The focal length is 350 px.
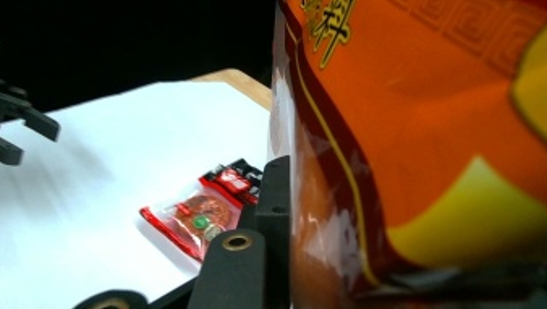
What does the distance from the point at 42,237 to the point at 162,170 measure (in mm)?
154

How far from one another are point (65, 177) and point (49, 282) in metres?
0.165

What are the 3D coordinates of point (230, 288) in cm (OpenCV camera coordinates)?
(-0.8, 2.5, 6.6)

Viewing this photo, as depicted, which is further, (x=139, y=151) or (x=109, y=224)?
(x=139, y=151)

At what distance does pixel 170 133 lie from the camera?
57.1 centimetres

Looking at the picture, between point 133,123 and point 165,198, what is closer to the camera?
point 165,198

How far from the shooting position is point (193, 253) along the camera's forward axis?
0.373 metres

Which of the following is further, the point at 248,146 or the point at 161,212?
the point at 248,146

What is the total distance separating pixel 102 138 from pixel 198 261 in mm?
290

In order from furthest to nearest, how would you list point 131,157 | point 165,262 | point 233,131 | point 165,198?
1. point 233,131
2. point 131,157
3. point 165,198
4. point 165,262

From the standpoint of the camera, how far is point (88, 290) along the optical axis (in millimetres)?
354

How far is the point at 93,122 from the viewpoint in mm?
591

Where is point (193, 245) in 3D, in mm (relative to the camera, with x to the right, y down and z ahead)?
(-84, 96, 380)

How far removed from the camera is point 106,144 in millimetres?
544

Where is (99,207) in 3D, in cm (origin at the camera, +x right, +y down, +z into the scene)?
(-21.0, 6.5, 44.2)

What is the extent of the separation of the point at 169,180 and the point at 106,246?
4.64 inches

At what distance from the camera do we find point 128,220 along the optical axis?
1.398 feet

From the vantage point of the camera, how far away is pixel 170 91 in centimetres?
68.1

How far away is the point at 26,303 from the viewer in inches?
13.57

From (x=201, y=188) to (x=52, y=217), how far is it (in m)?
0.171

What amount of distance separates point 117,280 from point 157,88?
419 millimetres

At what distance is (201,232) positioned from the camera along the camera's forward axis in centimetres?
38.7

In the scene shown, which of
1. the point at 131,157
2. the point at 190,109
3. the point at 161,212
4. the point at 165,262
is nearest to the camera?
the point at 165,262
